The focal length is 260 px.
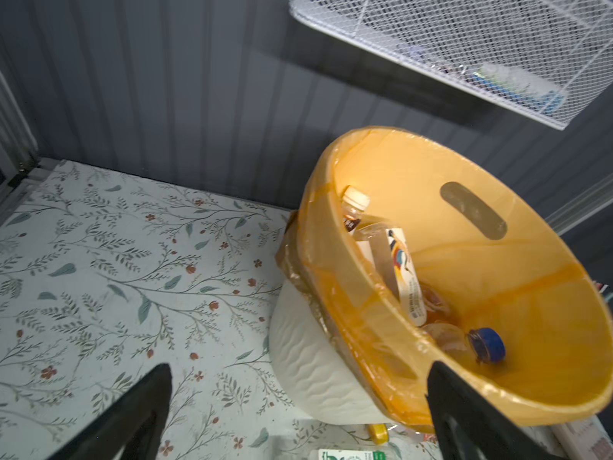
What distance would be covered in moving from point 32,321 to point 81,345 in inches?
2.75

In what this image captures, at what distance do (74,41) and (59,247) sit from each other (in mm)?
285

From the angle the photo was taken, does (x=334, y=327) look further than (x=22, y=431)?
No

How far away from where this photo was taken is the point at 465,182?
32.9cm

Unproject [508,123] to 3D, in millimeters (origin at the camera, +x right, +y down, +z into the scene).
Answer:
(376, -186, 493)

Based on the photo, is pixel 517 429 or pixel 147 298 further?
pixel 147 298

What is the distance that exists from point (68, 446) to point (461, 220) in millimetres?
394

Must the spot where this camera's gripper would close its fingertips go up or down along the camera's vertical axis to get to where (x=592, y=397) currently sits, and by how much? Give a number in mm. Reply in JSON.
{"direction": "down", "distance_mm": 47}

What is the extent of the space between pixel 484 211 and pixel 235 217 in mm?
422

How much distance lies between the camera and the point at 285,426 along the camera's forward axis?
1.149 feet

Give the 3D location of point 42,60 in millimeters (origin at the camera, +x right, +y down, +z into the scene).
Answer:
(-400, -239, 378)

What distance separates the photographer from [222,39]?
37.2 centimetres

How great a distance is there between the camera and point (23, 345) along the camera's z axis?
30.7 centimetres

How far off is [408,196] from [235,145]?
0.331m

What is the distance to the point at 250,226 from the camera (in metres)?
0.530

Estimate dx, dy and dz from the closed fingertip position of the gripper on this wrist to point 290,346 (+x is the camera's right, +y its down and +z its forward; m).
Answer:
(-0.015, 0.075, 0.204)

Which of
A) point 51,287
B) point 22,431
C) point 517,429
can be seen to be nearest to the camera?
point 517,429

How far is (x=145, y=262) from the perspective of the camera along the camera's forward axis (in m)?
0.416

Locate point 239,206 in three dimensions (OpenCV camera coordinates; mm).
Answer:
(-146, -47, 553)

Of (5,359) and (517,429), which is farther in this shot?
(5,359)

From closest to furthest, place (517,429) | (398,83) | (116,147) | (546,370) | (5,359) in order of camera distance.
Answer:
(517,429) < (546,370) < (5,359) < (398,83) < (116,147)

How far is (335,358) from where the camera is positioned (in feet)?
0.730

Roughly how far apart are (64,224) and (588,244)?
109.0cm

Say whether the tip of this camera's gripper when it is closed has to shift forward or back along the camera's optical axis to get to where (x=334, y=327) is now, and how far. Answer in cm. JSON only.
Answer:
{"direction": "forward", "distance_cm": 8.9}

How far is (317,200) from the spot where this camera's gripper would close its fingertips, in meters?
0.119

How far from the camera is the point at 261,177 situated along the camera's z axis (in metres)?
0.559

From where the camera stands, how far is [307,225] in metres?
0.188
